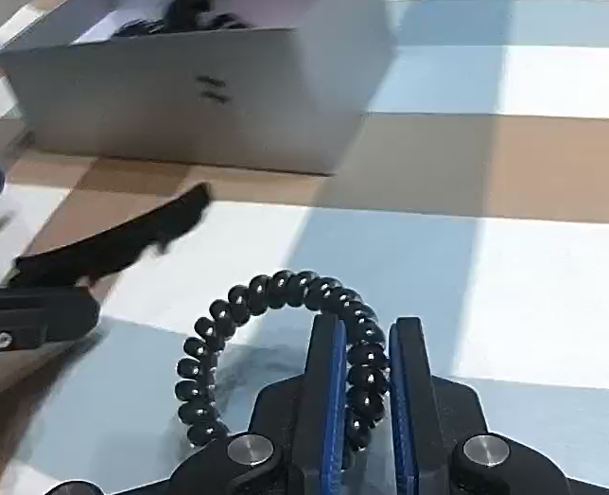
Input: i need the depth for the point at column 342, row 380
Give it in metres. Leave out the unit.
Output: 0.108
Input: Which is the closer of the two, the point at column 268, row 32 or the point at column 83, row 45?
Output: point at column 268, row 32
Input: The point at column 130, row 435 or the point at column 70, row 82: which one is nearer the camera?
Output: point at column 130, row 435
